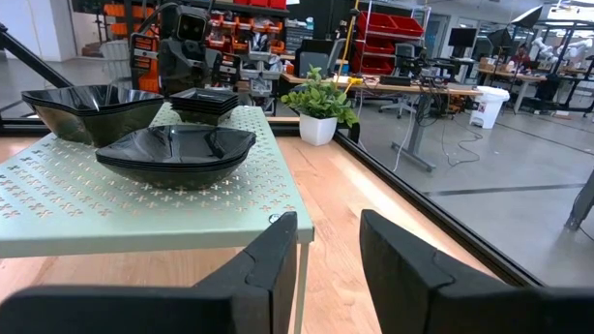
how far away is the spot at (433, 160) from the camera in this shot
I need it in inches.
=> Approx. 129.1 inches
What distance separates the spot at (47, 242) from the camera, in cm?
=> Approx. 16.1 centimeters
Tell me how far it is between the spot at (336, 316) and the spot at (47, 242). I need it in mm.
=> Approx. 241 millimeters
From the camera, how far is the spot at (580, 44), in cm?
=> Approx. 425.7 centimeters
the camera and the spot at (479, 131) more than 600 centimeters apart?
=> No
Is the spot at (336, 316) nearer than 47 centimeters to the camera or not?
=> Yes
